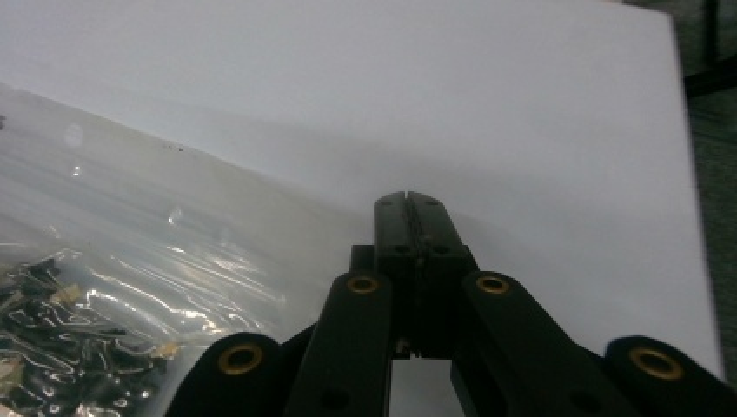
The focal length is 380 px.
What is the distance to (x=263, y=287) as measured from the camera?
0.110m

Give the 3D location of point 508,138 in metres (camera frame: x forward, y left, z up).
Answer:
(0.136, -0.051, 0.025)

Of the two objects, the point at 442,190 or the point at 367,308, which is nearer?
the point at 367,308

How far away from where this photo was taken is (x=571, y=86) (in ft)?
0.486

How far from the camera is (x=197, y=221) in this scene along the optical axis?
12.0 cm

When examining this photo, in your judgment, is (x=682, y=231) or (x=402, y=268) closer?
(x=402, y=268)

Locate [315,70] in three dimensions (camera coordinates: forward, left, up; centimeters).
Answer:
(15.1, 2.1, 5.5)

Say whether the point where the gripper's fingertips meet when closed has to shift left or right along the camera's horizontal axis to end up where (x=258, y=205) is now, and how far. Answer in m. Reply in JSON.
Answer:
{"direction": "left", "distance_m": 0.044}

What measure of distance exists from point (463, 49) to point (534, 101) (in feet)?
0.123

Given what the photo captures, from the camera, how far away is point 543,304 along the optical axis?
4.25 inches

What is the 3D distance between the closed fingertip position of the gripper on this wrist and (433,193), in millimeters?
21

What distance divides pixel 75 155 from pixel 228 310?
0.082 m

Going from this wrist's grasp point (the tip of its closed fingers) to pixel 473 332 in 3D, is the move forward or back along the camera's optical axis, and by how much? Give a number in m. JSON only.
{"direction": "back", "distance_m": 0.046}

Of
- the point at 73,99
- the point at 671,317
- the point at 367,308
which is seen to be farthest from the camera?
the point at 73,99

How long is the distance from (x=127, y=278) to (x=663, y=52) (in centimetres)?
21.8

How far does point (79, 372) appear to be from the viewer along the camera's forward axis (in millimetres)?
99

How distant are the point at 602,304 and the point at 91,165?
170mm

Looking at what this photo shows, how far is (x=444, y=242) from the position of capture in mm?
82

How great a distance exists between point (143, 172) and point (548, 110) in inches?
5.81

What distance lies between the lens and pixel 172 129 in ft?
0.449

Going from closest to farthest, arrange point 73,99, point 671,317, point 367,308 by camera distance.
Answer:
point 367,308, point 671,317, point 73,99

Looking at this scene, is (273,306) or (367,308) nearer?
(367,308)

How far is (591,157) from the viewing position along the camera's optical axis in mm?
132

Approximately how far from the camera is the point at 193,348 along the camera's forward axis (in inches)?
3.89

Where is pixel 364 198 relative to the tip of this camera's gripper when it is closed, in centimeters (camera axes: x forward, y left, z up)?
(1.1, 1.0, 0.9)

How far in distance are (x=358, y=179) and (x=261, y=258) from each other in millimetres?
40

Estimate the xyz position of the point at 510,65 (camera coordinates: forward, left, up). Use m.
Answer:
(0.153, -0.058, 0.058)
